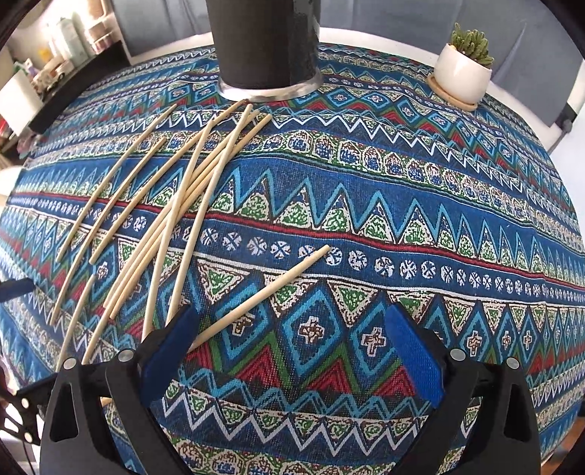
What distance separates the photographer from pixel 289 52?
0.508 feet

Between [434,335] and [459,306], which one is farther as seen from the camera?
[459,306]

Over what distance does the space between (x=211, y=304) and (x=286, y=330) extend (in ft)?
0.139

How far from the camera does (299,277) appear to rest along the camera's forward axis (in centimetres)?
12.1

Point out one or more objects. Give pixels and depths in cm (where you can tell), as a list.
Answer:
- holder [265, 40]
- single chopstick [267, 292]: 11.7 cm
- succulent [463, 68]
- blue patterned cloth [402, 203]: 14.2 cm

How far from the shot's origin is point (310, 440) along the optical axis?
0.274 feet

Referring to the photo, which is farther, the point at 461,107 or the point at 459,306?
the point at 461,107

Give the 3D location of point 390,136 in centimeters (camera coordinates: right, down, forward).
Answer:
(8.2, -8.4, 16.9)

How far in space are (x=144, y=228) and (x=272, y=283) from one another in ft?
0.315

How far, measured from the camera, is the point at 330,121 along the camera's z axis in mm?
175

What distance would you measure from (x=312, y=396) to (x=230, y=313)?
0.060m

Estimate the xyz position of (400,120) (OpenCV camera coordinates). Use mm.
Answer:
(101, -110, 181)

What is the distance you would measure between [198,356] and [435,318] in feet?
0.437

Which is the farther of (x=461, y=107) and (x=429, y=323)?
(x=461, y=107)

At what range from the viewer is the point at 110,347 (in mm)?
100

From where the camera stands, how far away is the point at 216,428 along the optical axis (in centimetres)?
8.4

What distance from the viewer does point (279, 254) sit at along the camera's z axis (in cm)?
12.7

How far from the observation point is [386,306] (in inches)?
4.49
